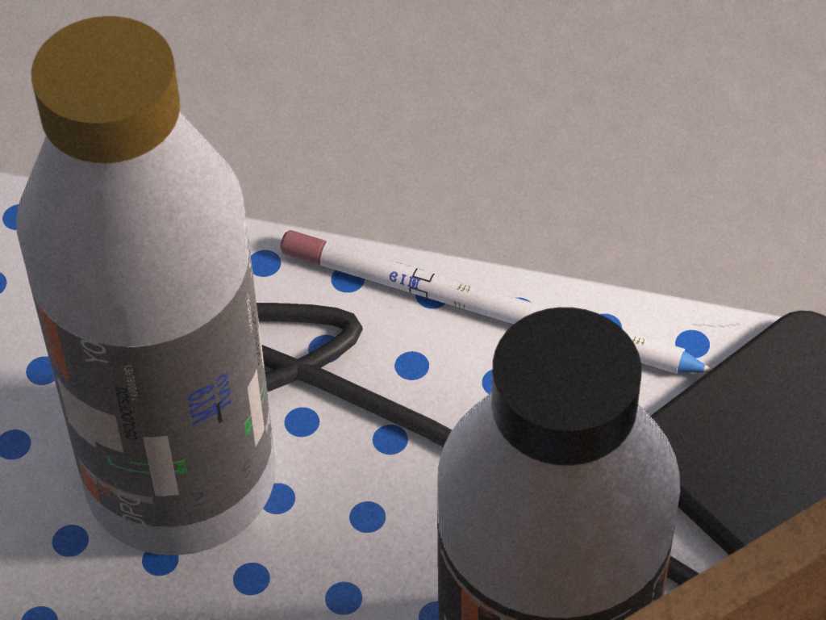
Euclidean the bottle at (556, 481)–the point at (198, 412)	0.114 m.
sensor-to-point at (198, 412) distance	0.531 m.
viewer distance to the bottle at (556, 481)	0.452 m.
